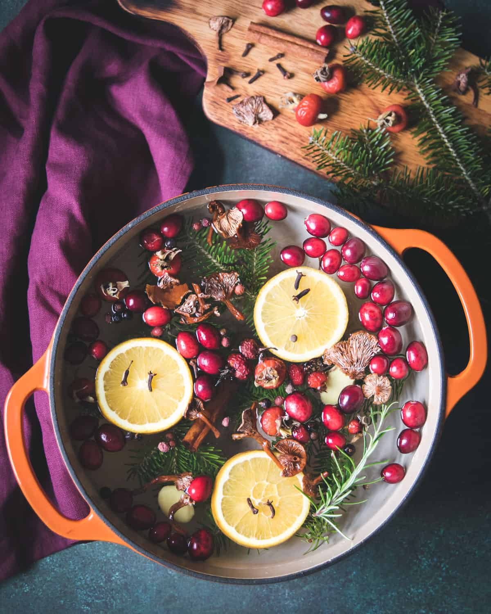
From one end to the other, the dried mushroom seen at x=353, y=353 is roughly 4.1 centimeters.
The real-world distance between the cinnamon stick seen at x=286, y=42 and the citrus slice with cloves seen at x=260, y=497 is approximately 34.0 centimeters.
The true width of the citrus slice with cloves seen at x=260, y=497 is 6.8 centimeters.
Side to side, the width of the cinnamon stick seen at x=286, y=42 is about 1.5 centimeters.
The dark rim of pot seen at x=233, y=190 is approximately 27.9 centimeters in width.
